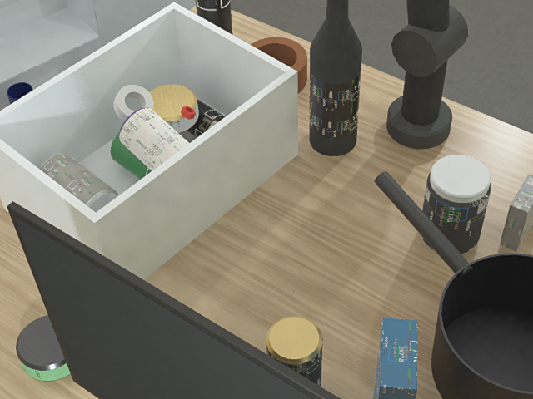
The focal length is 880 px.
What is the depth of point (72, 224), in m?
1.16
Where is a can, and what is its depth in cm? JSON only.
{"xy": [297, 346], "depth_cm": 102.0}
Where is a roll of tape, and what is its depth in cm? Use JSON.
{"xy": [133, 93], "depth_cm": 132.0}
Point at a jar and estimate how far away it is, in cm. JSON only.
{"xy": [458, 199], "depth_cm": 116.7}
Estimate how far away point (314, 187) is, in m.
1.35
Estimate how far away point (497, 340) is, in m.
1.15
